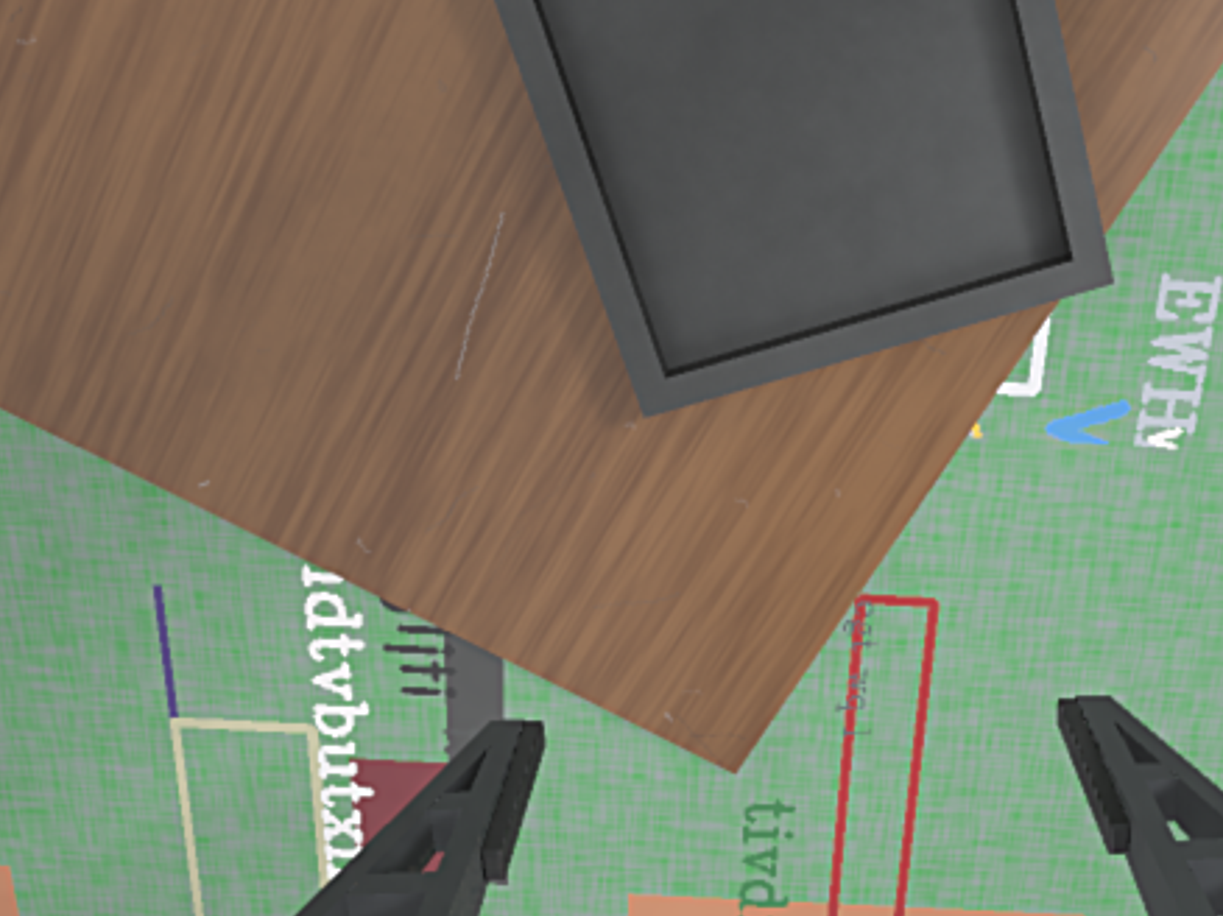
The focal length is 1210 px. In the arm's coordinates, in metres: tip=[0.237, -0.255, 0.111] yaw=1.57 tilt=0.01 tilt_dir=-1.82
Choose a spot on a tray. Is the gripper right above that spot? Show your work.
Tray: at (808, 96)
Going straight down, the gripper lands at: (795, 413)
Offset right in the image ~ 0.005 m
Offset up in the image ~ 0.071 m
Image right, in the arm's axes = (cos(yaw), sin(yaw)) = (cos(1.57), sin(1.57)) = (0.001, 1.000)
Image up, in the arm's axes = (-sin(yaw), cos(yaw)) = (-1.000, 0.001)
Move = offset right * image right + offset up * image up = 0.005 * (0.001, 1.000) + 0.071 * (-1.000, 0.001) = (-0.071, 0.005) m
Goal = tip + move = (0.237, -0.255) + (-0.071, 0.005) = (0.166, -0.250) m
Length of the move = sqrt((-0.071)**2 + 0.005**2) = 0.071 m
Lined up (within 0.02 m)? 0.071 >= 0.02, so no
